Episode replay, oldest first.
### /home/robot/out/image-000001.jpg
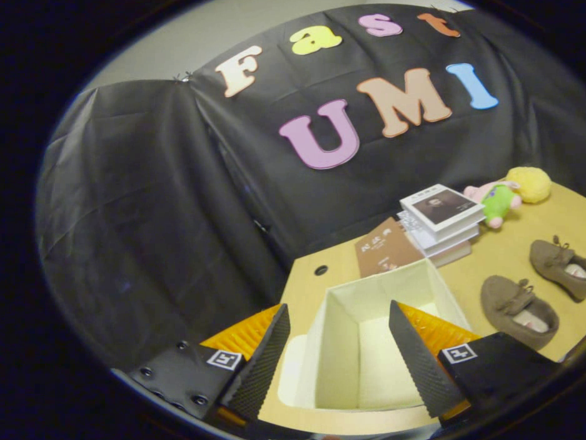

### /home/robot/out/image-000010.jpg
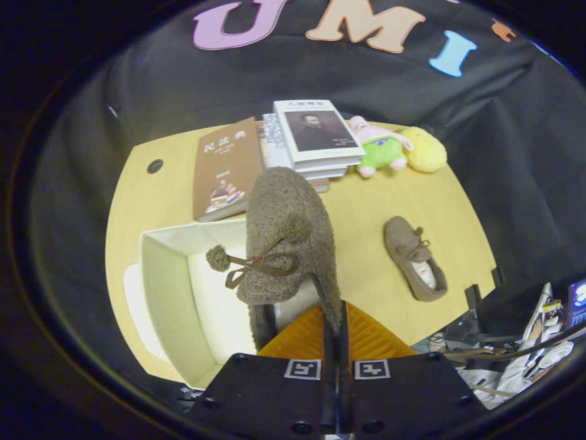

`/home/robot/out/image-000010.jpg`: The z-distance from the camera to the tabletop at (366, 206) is 0.490 meters.
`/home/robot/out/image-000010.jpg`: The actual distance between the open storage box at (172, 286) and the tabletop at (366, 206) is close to 0.476 meters.
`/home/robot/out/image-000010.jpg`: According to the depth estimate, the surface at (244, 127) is 0.489 meters from the camera.
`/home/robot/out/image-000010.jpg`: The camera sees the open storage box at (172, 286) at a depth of 0.301 meters.
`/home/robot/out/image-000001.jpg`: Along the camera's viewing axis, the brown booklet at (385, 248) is 0.548 meters out.
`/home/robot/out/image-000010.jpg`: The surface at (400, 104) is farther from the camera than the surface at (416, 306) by 0.294 meters.
